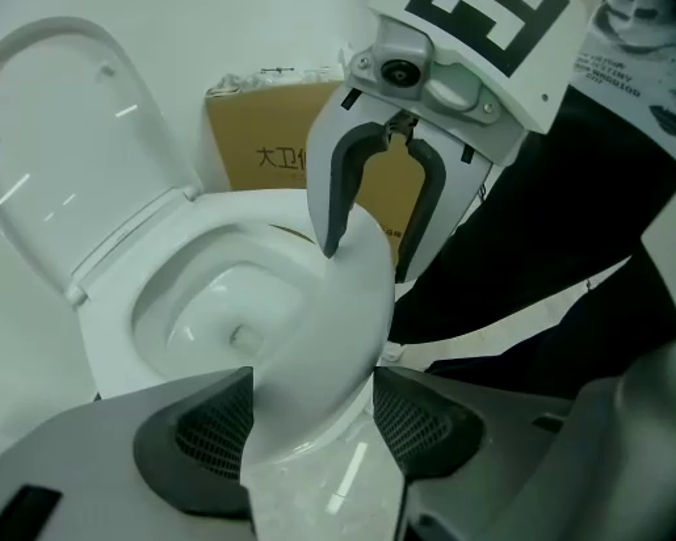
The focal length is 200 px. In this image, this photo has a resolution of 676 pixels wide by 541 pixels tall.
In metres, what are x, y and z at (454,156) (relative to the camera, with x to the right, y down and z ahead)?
(0.066, -0.063, 0.096)

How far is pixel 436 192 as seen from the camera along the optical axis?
0.106 m

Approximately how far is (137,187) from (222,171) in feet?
1.776

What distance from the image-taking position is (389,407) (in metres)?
0.078

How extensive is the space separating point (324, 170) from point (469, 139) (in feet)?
0.291

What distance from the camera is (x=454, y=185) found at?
0.329 ft

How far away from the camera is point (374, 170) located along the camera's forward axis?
1.904ft

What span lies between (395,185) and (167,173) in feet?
2.054

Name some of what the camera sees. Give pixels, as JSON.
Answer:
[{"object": "toilet lid", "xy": [49, 154]}]

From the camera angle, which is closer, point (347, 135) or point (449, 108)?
point (449, 108)

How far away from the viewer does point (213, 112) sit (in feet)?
1.806

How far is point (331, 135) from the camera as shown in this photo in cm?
11.1

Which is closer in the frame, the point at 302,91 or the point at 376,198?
the point at 302,91

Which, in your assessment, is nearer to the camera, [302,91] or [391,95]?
[391,95]

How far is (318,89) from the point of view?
43.8 cm

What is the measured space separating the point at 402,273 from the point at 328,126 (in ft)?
0.340

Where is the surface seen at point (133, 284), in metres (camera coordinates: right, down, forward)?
(-0.341, 0.023, 0.233)

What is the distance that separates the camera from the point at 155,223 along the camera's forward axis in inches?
12.56
